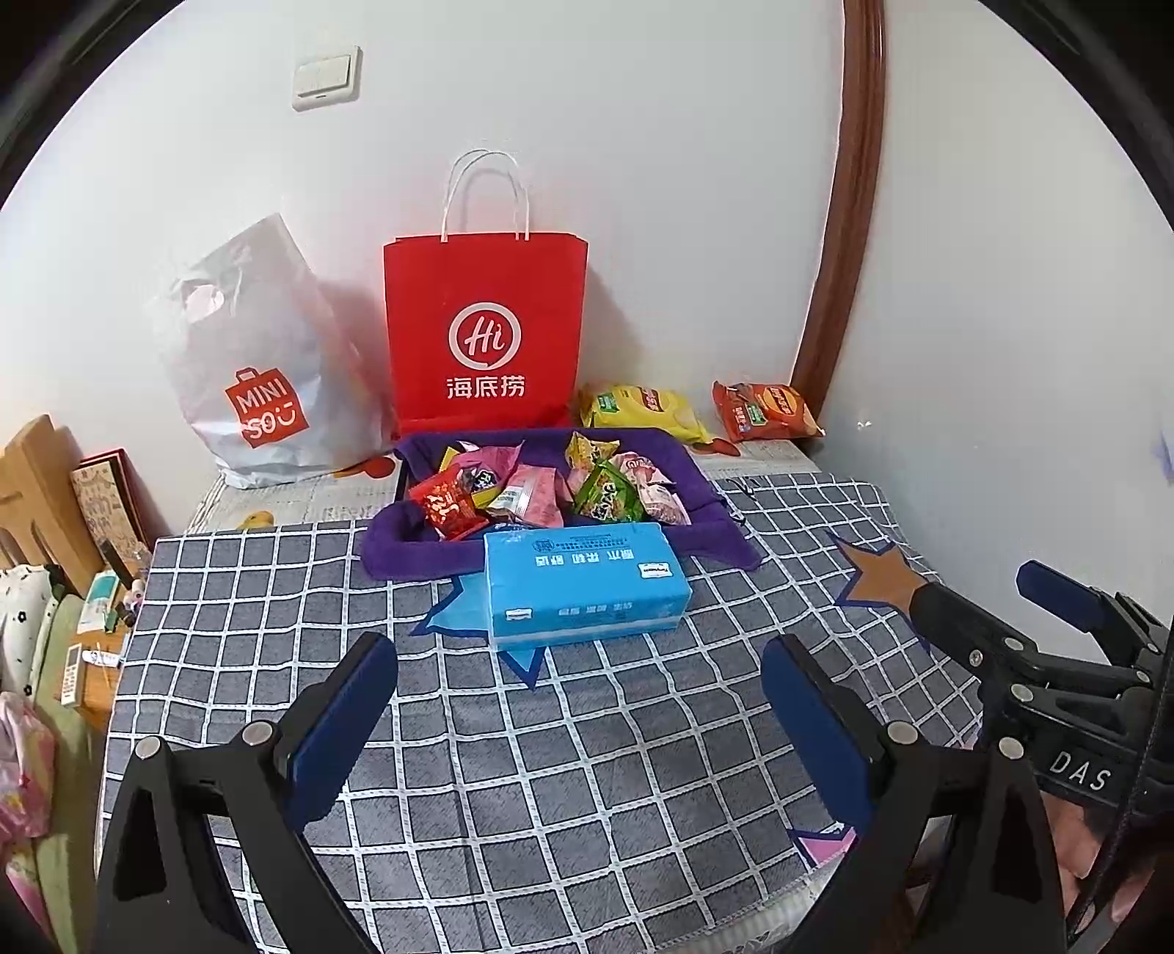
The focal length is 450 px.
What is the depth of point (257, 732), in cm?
6.2
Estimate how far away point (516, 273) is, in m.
0.45
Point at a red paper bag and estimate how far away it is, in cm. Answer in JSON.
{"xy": [483, 310], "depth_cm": 46.7}
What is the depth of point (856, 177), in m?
0.49
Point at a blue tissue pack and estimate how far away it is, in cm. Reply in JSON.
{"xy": [569, 584], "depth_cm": 33.1}
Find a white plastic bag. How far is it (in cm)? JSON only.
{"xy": [263, 365], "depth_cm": 38.1}
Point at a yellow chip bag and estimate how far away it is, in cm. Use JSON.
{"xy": [621, 405], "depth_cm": 61.5}
